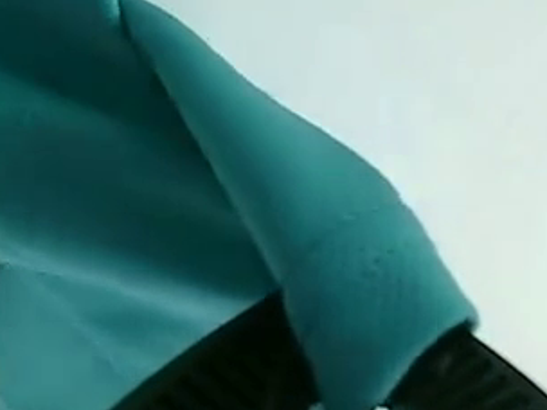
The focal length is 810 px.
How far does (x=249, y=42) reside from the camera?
0.299m

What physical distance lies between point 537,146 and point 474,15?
0.063m

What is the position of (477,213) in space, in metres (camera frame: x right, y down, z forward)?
(0.084, 0.004, 0.327)

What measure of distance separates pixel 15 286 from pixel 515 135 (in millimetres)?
202

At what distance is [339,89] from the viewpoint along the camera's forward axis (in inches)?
12.19

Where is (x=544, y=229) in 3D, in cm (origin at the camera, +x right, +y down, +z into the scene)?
(11.6, 1.1, 33.7)

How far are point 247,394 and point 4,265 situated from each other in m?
0.172

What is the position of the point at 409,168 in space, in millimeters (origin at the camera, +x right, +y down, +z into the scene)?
(54, -15, 318)

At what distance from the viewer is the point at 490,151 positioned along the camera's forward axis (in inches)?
12.99

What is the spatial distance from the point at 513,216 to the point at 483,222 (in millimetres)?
16

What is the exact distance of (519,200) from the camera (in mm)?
334

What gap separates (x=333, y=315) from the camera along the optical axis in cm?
11.8

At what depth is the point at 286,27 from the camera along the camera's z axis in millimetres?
304

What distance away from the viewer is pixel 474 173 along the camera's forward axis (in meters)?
0.327

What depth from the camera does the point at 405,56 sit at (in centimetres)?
31.9

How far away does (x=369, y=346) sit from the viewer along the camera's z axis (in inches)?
4.49
